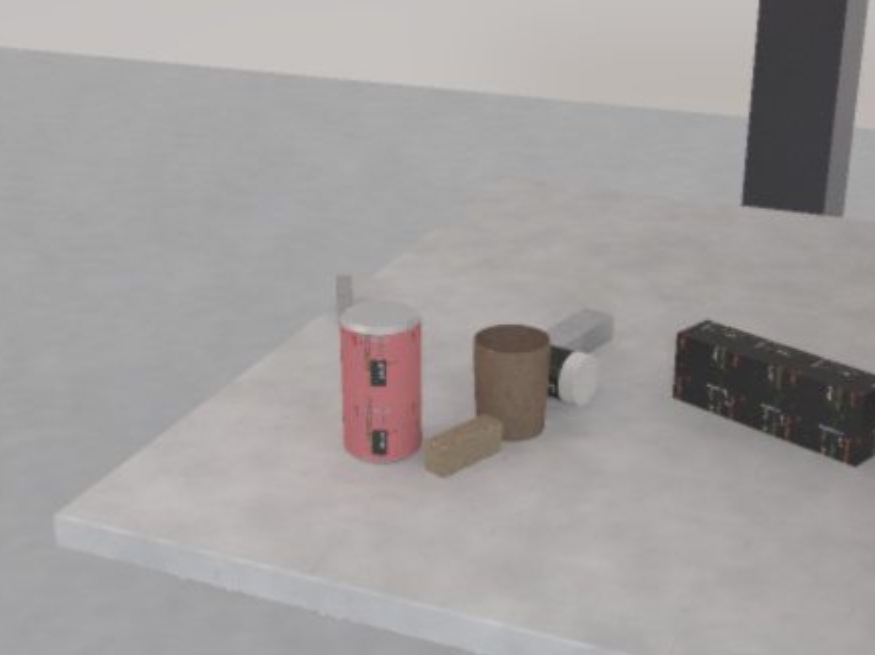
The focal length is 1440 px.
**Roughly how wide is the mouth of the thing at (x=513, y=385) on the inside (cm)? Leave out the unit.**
6

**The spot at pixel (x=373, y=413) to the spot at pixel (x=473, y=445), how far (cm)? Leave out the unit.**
9

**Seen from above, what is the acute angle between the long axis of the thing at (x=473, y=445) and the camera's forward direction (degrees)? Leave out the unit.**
46

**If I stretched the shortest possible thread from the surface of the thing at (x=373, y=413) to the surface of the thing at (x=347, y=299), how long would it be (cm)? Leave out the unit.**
24

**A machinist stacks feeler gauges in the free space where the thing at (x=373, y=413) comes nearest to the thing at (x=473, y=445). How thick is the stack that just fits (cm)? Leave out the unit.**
2

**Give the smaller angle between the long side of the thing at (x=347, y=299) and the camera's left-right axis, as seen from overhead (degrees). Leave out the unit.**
86

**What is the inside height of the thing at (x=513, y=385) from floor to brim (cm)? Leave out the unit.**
8

